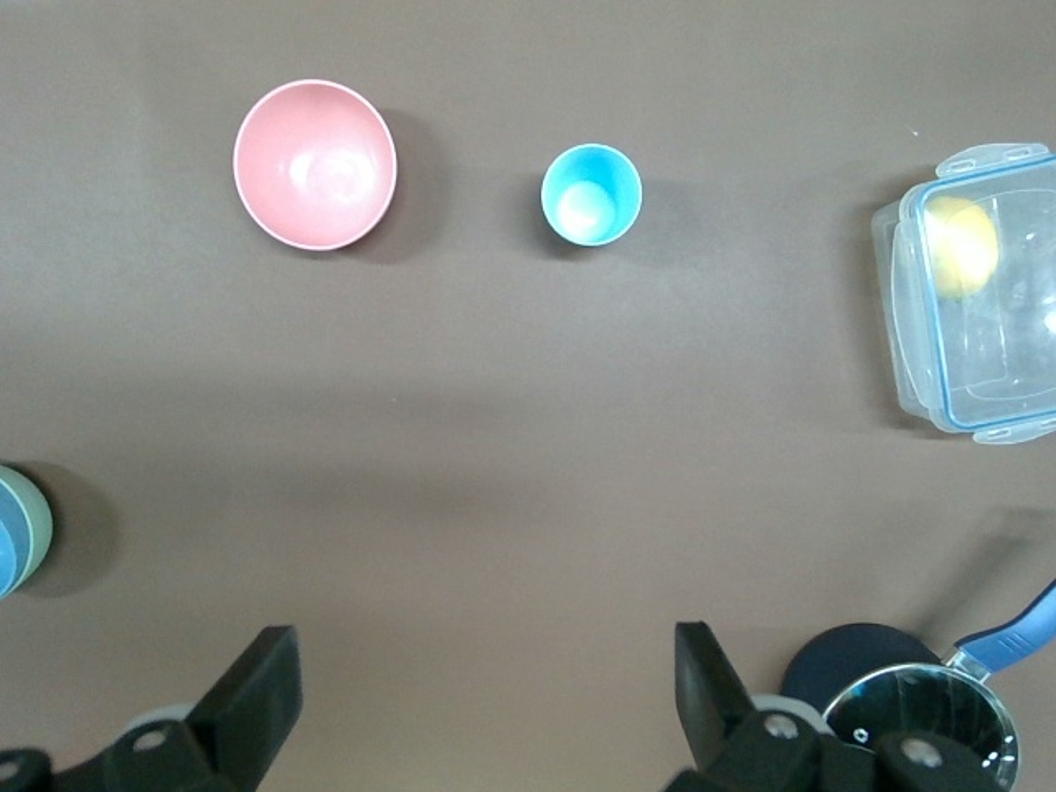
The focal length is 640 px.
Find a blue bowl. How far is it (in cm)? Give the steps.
Location: (591, 185)
Edge pixels: (591, 144), (591, 245)
Size in the image = 245 - 144 = 101 px
Physical size ≈ 8.3 cm
Distance from the camera = focal length * physical size / size in the image = 640 * 8.3 / 101 = 52.6 cm
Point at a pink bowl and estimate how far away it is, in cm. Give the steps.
Location: (314, 147)
Edge pixels: (314, 80), (314, 249)
Size in the image = 249 - 80 = 169 px
Physical size ≈ 13.8 cm
Distance from the camera = focal length * physical size / size in the image = 640 * 13.8 / 169 = 52.3 cm
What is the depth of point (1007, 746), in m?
0.53
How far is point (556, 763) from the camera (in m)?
0.63
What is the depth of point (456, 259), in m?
0.57
